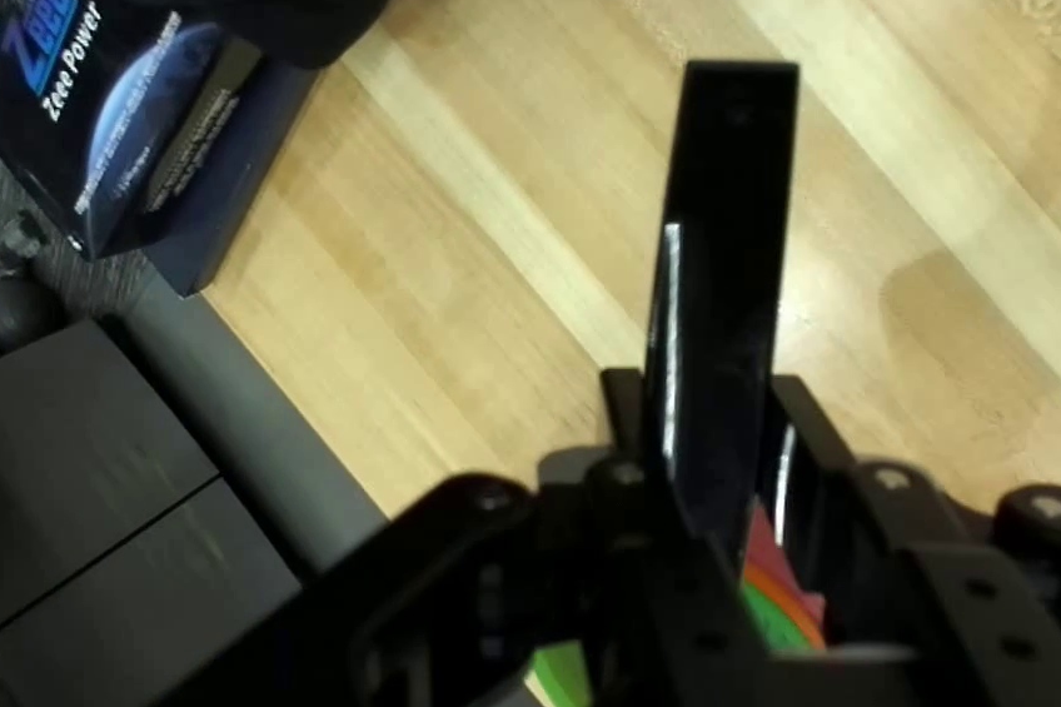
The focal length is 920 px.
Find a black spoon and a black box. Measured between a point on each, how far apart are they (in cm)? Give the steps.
Black spoon: pixel (727, 250), depth ≈ 14.8 cm
Black box: pixel (81, 90), depth ≈ 37.0 cm
Difference in the image plane ≈ 23.3 cm
Depth difference = 37.0 - 14.8 = 22.2 cm
Total distance = sqrt(difference in the image plane^2 + depth difference^2) = sqrt(23.3^2 + 22.2^2) = 32.2 cm
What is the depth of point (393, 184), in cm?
38.3
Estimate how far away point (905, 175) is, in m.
0.275
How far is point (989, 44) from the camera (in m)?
0.250
